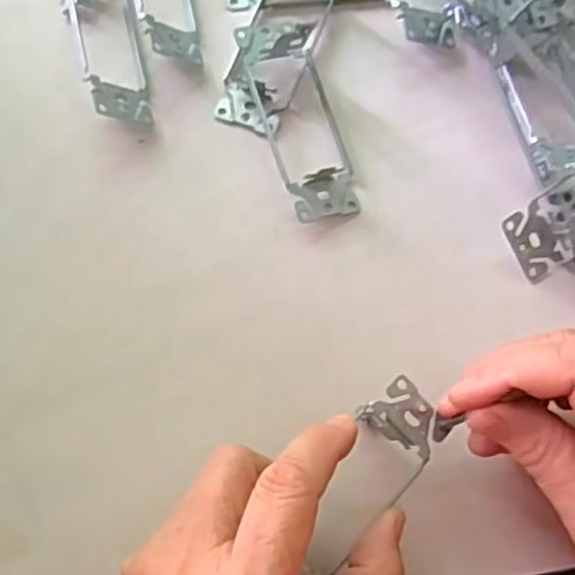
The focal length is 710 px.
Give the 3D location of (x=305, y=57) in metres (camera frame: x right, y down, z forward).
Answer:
(0.007, -0.115, 0.377)

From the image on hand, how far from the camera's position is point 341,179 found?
1.181 ft

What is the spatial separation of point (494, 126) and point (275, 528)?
0.768ft

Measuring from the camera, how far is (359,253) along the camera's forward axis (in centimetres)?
35.1

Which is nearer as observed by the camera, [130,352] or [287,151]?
[130,352]

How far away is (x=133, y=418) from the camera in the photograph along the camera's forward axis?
1.053 feet

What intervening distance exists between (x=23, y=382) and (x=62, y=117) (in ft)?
0.45

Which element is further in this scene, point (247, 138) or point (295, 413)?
point (247, 138)

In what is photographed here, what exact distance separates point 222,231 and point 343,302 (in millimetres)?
68

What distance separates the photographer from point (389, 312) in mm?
342

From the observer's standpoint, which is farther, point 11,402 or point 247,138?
point 247,138

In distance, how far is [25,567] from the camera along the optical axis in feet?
0.97

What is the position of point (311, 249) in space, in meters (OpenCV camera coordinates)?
(0.010, -0.017, 0.350)

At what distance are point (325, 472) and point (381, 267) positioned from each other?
12.0 centimetres

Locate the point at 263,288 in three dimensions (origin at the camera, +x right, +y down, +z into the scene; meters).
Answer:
(-0.013, 0.002, 0.343)

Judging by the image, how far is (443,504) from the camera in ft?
1.04

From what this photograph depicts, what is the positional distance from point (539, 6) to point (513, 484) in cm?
22.3

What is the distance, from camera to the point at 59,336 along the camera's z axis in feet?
1.07

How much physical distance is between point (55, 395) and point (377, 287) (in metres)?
0.16

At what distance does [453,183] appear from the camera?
365mm

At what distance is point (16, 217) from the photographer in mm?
341
